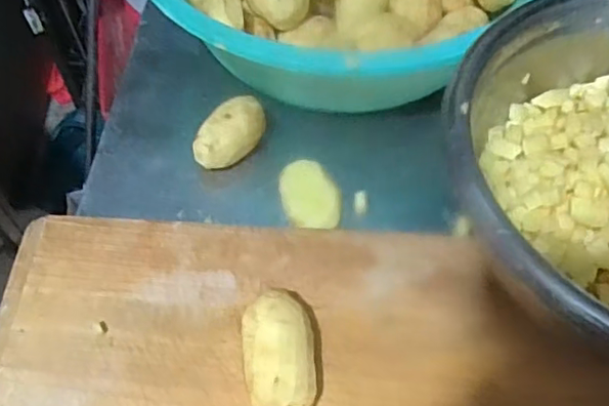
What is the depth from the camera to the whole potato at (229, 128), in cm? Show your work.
Opposite edges: (198, 164), (260, 102)
Real size across the line of sight ≈ 7.8 cm
Size in the image = √((260 - 198)² + (164 - 102)²) = 88 px
Focal length ≈ 620 px
Distance from the camera = focal length · real size / size in the image = 620 · 7.8 / 88 = 55.0 cm
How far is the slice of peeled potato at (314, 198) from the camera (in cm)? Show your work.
Opposite edges: (308, 159), (308, 228)
Real size across the line of sight ≈ 6.0 cm
Size in the image = 228 - 159 = 69 px
Distance from the camera = focal length · real size / size in the image = 620 · 6.0 / 69 = 53.9 cm
